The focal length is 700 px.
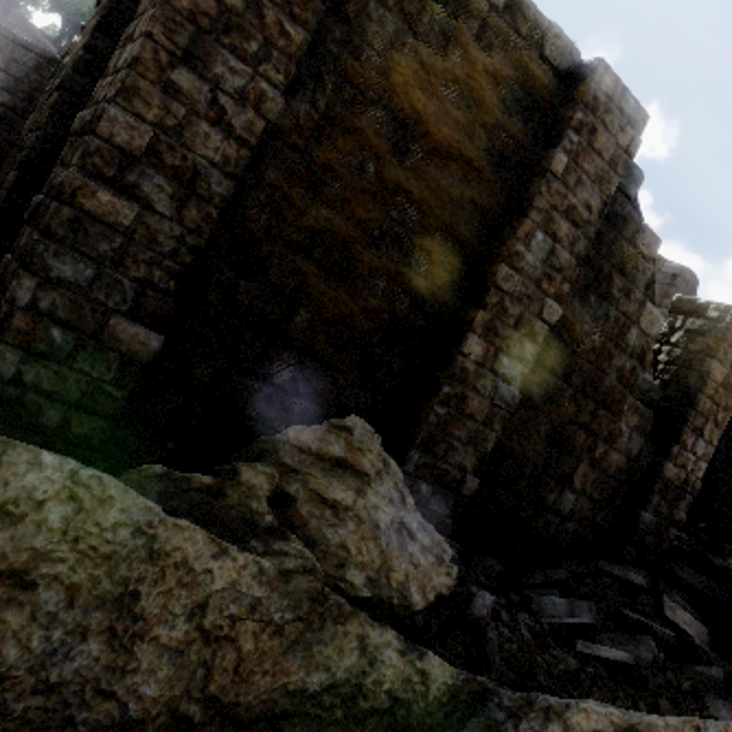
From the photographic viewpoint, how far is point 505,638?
8.05m

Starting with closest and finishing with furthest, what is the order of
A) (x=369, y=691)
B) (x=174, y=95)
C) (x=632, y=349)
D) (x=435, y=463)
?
1. (x=369, y=691)
2. (x=174, y=95)
3. (x=435, y=463)
4. (x=632, y=349)

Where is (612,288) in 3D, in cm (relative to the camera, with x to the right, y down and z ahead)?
(385, -120, 1058)

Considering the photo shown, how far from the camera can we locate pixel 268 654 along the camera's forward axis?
549 centimetres

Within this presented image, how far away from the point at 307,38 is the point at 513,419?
5.69 metres

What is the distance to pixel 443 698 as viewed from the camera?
6.01m

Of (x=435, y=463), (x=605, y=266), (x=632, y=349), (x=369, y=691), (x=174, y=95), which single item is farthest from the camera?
(x=632, y=349)

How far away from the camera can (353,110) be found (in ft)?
25.7

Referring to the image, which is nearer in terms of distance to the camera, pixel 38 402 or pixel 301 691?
pixel 301 691

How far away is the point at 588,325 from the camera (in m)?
10.4

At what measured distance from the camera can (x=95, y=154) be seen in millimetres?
6482

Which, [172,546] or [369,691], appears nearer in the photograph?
[172,546]

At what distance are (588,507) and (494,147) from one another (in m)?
6.18

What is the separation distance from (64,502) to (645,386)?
9431 millimetres

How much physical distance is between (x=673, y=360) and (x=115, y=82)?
1018 centimetres

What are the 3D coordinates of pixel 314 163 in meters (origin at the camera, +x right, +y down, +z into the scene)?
(-0.52, -2.21, 7.77)

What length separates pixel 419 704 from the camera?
19.4 feet

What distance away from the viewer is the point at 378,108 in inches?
313

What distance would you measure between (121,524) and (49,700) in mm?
1181

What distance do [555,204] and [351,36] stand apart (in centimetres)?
337

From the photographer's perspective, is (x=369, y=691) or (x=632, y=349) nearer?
(x=369, y=691)

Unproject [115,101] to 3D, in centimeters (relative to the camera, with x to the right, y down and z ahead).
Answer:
(-218, -233, 648)

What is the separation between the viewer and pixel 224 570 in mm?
5470
